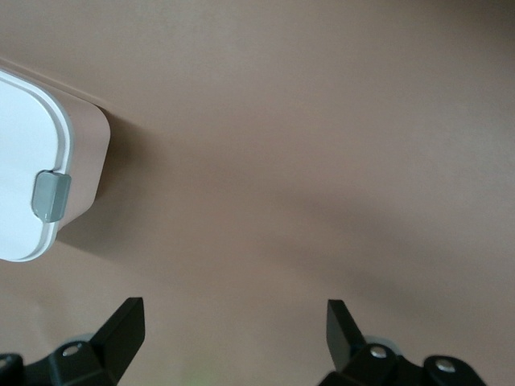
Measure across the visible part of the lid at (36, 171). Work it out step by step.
True span ≈ 21.7 cm
Edges: (36, 86), (36, 256)
Span in pixels = 256 − 86 = 170 px
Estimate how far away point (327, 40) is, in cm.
44.1
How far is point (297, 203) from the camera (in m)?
0.51
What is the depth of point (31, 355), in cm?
64.7
